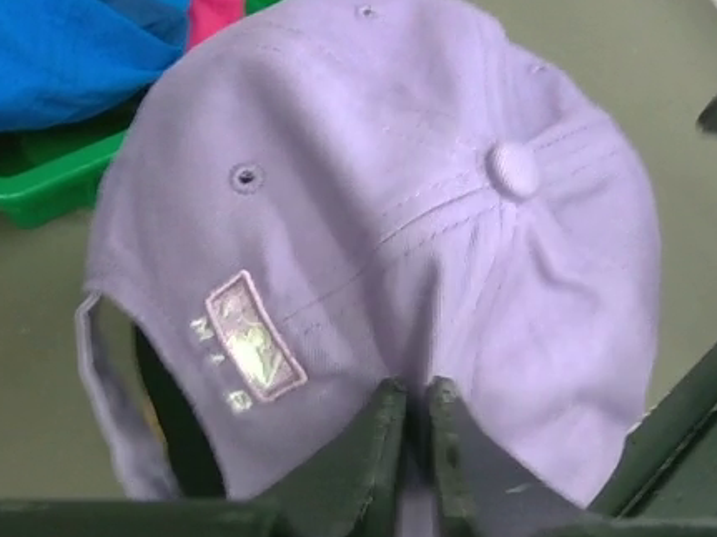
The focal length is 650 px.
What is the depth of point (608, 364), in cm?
16.8
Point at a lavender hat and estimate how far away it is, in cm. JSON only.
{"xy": [360, 193], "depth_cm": 14.8}
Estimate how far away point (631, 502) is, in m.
0.433
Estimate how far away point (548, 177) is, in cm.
16.6
